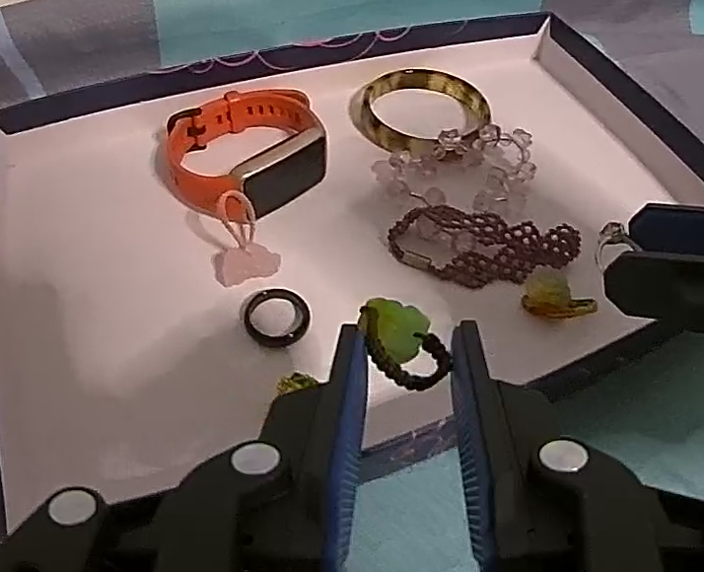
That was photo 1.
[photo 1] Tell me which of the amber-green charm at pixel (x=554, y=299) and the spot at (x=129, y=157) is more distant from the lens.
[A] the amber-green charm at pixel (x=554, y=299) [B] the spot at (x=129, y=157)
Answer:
B
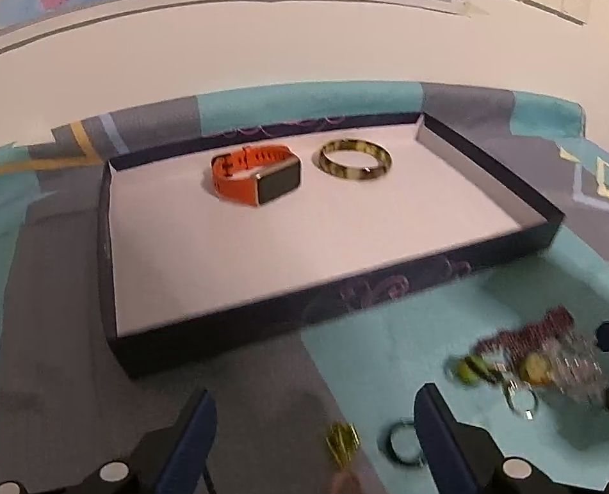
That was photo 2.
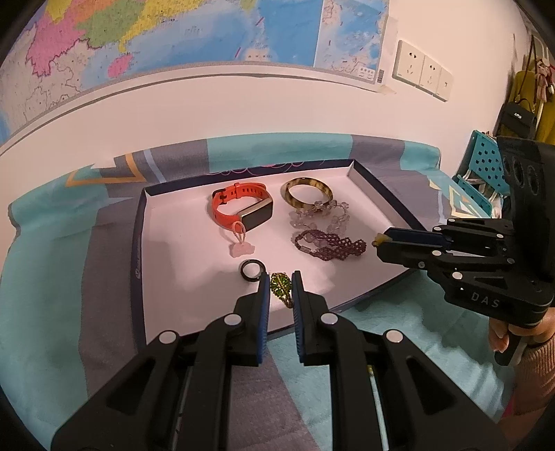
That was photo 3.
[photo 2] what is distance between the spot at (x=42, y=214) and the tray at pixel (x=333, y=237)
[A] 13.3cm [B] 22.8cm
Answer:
B
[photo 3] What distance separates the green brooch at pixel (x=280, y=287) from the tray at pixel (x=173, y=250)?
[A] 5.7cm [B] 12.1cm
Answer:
B
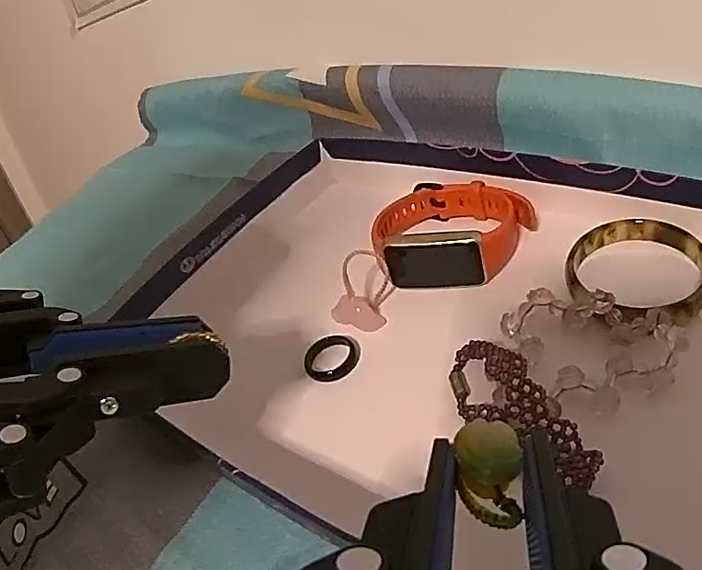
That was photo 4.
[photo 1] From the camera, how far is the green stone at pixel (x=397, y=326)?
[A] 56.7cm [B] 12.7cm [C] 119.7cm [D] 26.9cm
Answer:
B
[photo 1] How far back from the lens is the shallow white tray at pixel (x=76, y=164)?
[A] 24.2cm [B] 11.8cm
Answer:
A
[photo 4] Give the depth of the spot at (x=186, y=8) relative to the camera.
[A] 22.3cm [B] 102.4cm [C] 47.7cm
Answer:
C
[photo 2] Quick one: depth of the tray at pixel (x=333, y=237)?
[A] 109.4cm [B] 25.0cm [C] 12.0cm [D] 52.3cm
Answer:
B
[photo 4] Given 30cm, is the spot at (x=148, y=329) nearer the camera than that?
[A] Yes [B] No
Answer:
A
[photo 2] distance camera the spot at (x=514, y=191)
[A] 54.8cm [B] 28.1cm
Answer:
B
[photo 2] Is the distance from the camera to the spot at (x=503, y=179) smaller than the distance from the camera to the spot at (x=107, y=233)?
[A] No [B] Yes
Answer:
A
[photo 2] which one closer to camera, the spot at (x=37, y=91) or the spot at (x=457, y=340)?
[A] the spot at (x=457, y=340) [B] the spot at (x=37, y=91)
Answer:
A
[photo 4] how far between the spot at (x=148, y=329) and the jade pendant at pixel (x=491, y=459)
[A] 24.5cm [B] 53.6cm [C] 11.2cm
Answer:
C
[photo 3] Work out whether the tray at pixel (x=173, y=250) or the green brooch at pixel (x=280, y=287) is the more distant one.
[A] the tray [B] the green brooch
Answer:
A
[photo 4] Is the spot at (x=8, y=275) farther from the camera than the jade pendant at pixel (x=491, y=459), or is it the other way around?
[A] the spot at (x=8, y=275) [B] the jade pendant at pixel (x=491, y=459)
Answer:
A
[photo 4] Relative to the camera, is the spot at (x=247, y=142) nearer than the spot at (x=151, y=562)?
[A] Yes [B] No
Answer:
B
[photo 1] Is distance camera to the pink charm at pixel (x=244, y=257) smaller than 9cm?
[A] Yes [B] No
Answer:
B
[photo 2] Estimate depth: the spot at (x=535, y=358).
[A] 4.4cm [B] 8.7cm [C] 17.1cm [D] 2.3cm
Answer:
C
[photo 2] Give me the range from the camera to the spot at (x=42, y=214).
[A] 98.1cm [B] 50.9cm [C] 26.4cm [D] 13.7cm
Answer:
C
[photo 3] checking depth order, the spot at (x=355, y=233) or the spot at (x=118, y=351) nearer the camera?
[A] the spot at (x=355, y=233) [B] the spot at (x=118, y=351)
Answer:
B
